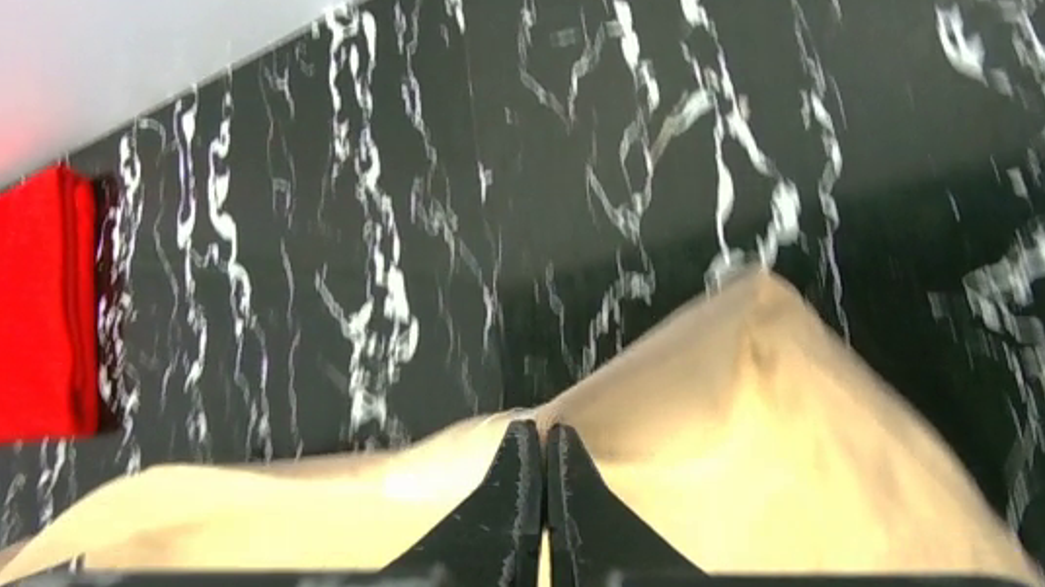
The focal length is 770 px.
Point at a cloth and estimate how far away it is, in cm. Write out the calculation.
Pixel: (14, 254)
Opposite edges: (7, 191), (33, 437)
Span in pixels = sqrt((33 - 7)^2 + (437 - 191)^2) = 247 px
Real span ≈ 20.5 cm
Depth = focal length * real span / span in pixels = 770 * 20.5 / 247 = 63.9 cm
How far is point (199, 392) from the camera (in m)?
0.529
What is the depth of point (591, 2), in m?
0.372
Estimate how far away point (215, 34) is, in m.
0.470
